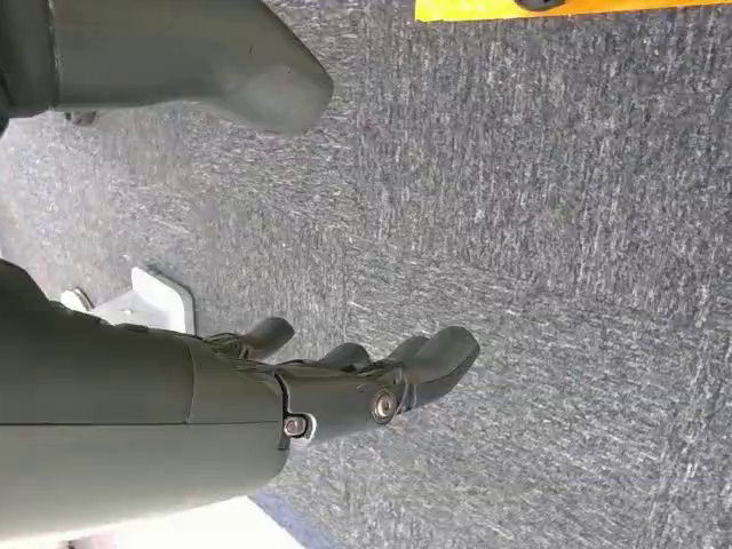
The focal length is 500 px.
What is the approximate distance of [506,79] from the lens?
0.635 m

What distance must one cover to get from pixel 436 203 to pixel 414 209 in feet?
0.137

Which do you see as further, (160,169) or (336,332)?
(160,169)

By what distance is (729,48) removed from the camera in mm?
492

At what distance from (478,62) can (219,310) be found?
0.848 meters

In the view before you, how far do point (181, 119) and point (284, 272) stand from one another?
45.3 cm

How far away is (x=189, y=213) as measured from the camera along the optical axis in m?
1.195

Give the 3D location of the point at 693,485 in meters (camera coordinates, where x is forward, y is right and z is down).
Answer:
(0.614, 0.396, 0.256)

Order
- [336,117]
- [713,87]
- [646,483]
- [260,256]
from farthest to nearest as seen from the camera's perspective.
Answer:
1. [260,256]
2. [336,117]
3. [646,483]
4. [713,87]

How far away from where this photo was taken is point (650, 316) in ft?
1.957

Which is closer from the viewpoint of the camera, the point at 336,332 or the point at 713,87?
the point at 713,87

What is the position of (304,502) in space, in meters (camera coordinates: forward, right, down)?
(1.191, -0.150, 0.556)

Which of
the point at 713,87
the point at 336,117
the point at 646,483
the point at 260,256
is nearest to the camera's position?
the point at 713,87

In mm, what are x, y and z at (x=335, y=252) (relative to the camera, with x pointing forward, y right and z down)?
(908, -57, -41)

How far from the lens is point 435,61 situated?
0.688 m

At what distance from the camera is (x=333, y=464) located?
1.078 m

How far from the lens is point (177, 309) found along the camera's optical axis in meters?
1.301

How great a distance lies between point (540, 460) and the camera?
0.743 meters

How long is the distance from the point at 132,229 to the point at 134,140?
0.901ft

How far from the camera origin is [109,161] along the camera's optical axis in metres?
1.422

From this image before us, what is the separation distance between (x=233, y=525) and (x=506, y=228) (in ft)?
3.839

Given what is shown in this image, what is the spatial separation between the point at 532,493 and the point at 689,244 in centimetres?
43.6

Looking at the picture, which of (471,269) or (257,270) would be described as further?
(257,270)
